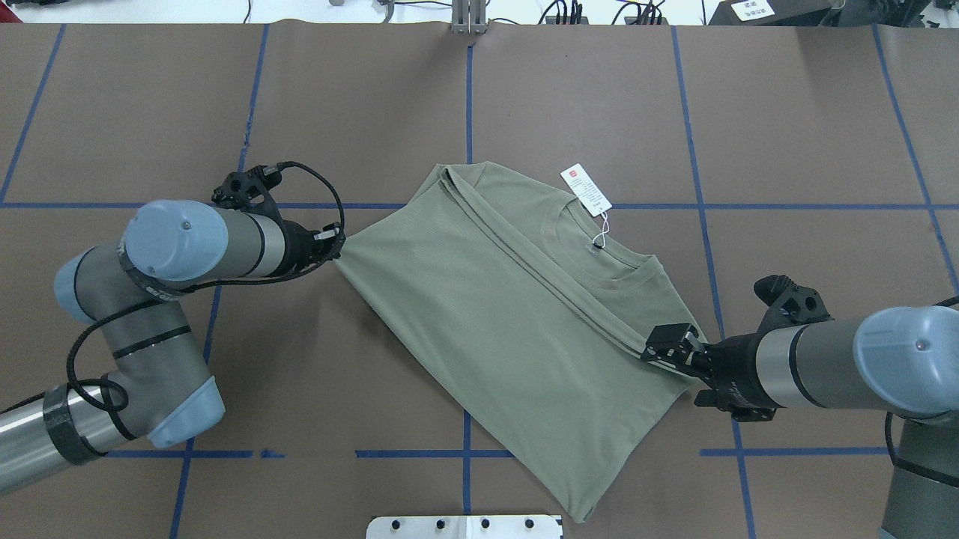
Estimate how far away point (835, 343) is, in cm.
42.0
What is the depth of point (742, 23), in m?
1.065
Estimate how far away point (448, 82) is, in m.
0.988
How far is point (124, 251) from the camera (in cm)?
50.8
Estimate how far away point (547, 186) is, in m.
0.906
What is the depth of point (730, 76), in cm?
99.6
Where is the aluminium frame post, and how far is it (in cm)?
(468, 16), 99.1 cm
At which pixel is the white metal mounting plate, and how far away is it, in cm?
(508, 526), 70.8 cm
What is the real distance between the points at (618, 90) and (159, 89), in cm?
85.8
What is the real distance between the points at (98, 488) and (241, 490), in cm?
20.0
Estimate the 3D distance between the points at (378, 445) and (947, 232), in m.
1.005
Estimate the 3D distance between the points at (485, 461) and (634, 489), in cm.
21.5
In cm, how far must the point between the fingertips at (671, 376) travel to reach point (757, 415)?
10.9
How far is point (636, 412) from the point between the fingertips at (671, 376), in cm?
11.7
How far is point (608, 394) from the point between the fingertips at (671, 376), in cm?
12.7
